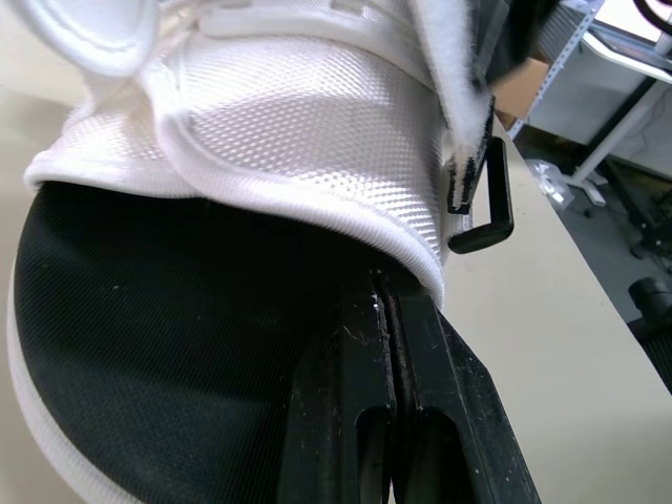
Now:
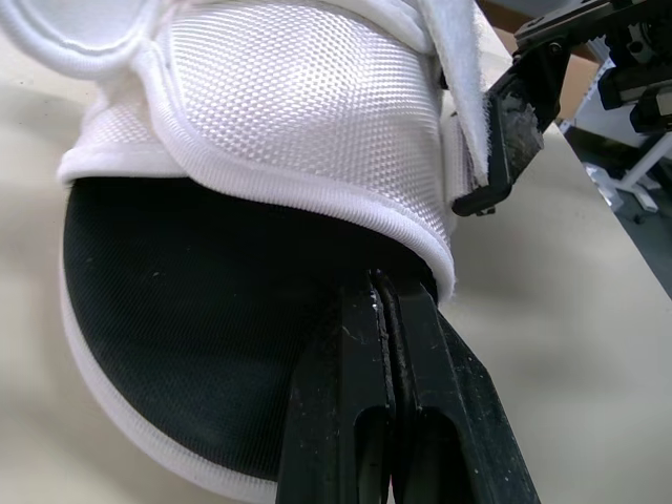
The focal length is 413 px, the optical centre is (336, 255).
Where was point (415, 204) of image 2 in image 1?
moved
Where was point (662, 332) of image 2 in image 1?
[601, 322]
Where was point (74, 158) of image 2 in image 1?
moved
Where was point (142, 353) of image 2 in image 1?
moved
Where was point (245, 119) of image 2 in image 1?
moved
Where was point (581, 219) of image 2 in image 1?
[527, 215]
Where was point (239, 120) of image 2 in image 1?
moved
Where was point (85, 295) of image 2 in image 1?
moved
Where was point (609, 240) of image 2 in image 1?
[554, 235]
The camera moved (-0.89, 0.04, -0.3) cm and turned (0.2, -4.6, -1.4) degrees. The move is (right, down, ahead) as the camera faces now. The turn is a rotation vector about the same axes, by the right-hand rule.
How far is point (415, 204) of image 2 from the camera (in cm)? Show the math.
Match in image 1: it moved, so can't triangulate
Depth by eye ≈ 8.9 cm
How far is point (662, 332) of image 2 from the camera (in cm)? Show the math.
Match in image 1: (601, 322)
Lens distortion: too large to triangulate
Depth by eye ≈ 19.9 cm
